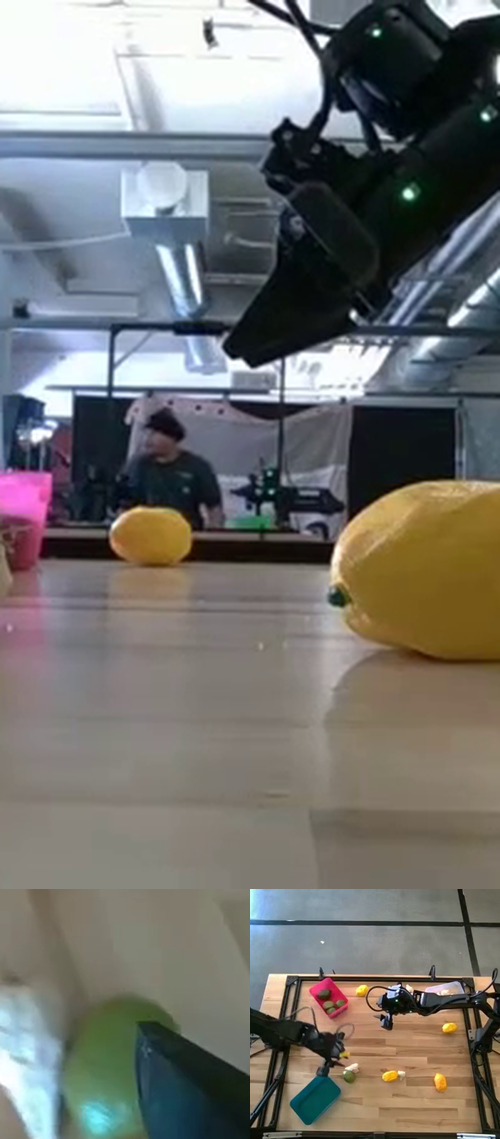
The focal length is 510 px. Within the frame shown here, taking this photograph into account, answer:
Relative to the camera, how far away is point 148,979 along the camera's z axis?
0.836 feet

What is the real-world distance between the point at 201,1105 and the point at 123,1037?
0.12 metres

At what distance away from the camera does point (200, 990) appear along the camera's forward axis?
26.0cm

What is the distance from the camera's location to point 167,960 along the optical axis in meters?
0.26

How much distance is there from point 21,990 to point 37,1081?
0.04m

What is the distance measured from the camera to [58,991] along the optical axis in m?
0.24

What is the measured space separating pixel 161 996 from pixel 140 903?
0.164 feet

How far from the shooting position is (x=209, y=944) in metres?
0.27

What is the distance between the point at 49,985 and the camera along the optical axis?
0.792 feet

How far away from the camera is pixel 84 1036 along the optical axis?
203 mm

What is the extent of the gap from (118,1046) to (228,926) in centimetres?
11.0

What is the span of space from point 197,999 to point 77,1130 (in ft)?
0.28

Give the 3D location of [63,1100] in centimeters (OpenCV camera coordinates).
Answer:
(-2.7, 3.7, 22.6)

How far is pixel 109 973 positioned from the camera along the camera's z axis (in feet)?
0.82

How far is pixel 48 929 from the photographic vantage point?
0.816ft

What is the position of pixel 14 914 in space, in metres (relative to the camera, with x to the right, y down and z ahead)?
(-0.055, -0.049, 0.246)

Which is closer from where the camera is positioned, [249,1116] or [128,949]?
[249,1116]

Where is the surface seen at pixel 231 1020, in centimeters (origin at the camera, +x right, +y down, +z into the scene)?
(4.9, 0.2, 26.0)

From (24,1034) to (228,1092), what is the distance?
127 millimetres
